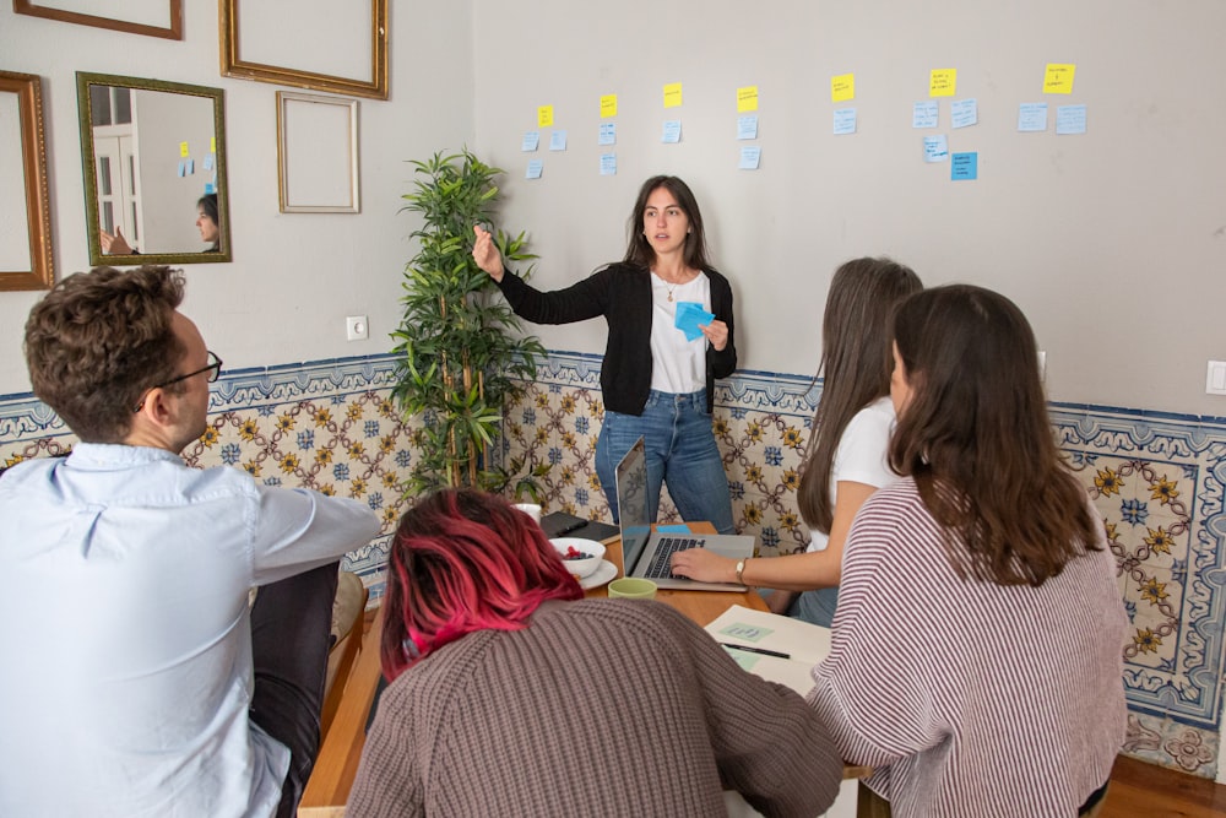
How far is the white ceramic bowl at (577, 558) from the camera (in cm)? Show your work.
Endpoints: (554, 548), (605, 548)
True size ~ 10.7 cm
Size in pixels = 605 - 554 = 51 px
Focal length ~ 940 px
Distance = focal length * true size / size in pixels = 940 * 10.7 / 51 = 197.2 cm
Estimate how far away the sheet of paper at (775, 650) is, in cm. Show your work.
Endpoints: (714, 619), (818, 665)
True size ~ 19.9 cm
Size in pixels = sqrt((818 - 714)**2 + (665 - 619)**2) = 114 px
Distance = focal length * true size / size in pixels = 940 * 19.9 / 114 = 164.1 cm
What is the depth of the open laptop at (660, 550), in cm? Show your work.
Endpoints: (615, 469), (747, 589)
True size ~ 38.6 cm
Size in pixels = sqrt((747 - 615)**2 + (589 - 469)**2) = 178 px
Distance = focal length * true size / size in pixels = 940 * 38.6 / 178 = 203.8 cm
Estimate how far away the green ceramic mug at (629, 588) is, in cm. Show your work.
Endpoints: (608, 587), (657, 589)
True size ~ 9.2 cm
Size in pixels = sqrt((657 - 608)**2 + (589 - 587)**2) = 49 px
Distance = focal length * true size / size in pixels = 940 * 9.2 / 49 = 176.5 cm
